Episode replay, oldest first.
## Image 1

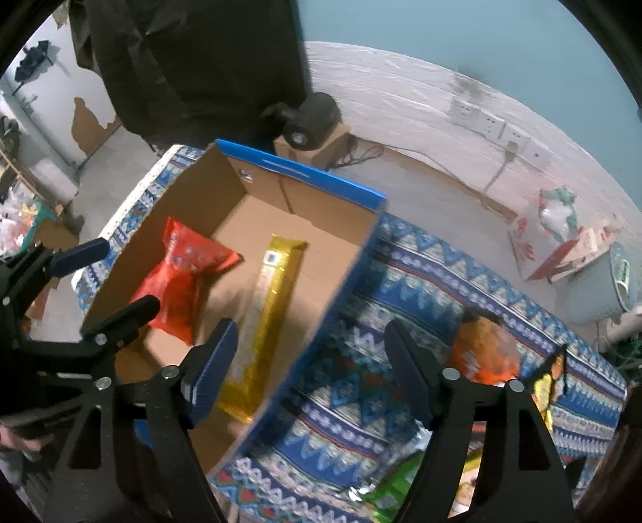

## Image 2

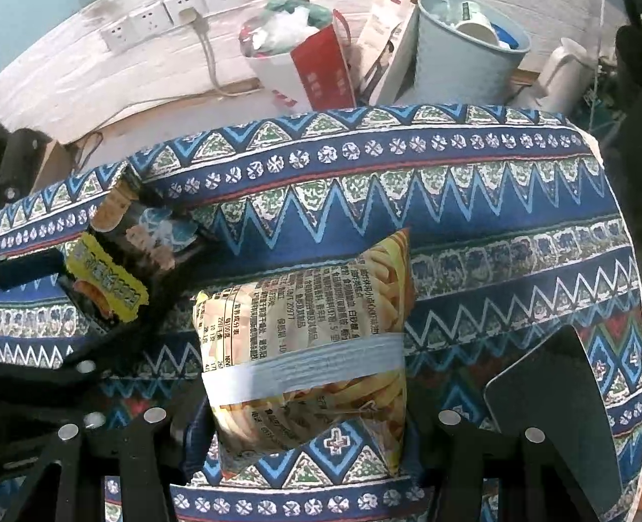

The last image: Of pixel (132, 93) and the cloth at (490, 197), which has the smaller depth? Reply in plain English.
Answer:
The cloth at (490, 197) sits closer.
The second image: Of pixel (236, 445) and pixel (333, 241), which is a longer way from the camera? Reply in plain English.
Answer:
Probably pixel (333, 241).
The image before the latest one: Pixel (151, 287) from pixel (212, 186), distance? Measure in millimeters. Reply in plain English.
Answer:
155 mm or so.
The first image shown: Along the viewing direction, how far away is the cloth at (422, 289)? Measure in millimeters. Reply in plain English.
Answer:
261 mm, roughly.
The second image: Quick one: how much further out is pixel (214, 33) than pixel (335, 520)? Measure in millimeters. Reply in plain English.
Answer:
by 404 mm
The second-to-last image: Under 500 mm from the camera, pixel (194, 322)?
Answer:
Yes.
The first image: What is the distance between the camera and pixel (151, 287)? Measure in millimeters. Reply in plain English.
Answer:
It's 249 mm away.
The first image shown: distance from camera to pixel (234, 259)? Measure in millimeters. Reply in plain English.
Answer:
Roughly 309 mm.
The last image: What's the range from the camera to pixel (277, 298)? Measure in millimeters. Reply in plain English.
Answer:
83 mm or so.
